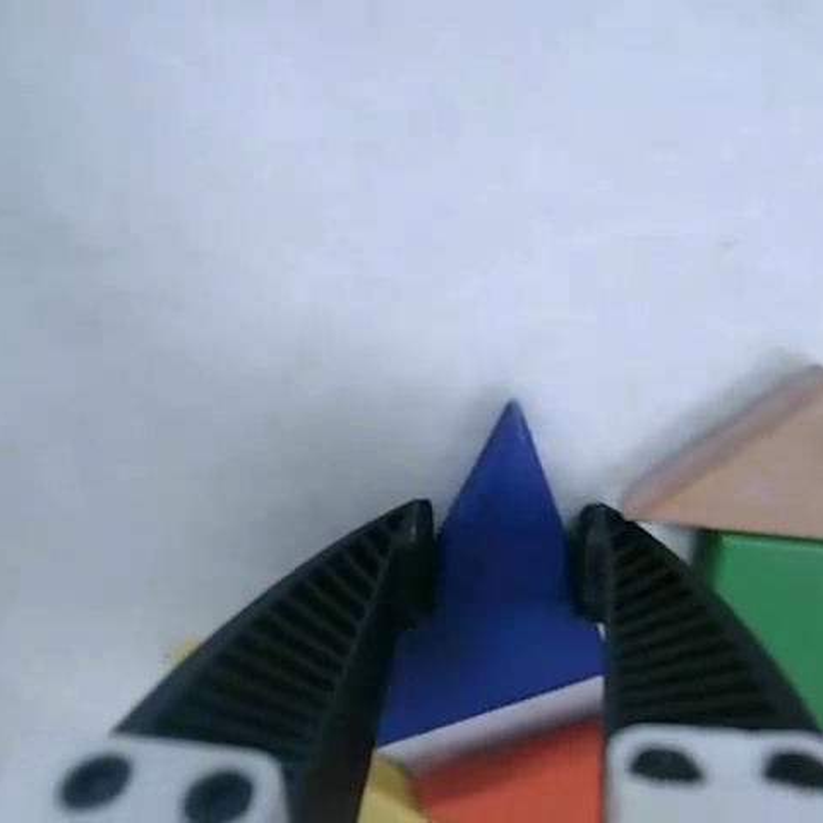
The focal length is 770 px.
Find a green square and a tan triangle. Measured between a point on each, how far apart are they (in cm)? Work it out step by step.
Green square: pixel (820, 618), depth ≈ 11.1 cm
Tan triangle: pixel (796, 453), depth ≈ 10.3 cm
Offset in the image plane ≈ 2.5 cm
Depth offset = 11.1 - 10.3 = 0.8 cm
Total distance = sqrt(offset in the image plane^2 + depth offset^2) = sqrt(2.5^2 + 0.8^2) = 2.6 cm
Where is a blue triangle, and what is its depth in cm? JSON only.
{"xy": [501, 600], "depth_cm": 11.8}
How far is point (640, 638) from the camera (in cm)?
9.3
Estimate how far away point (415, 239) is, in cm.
10.0
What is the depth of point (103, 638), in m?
0.126
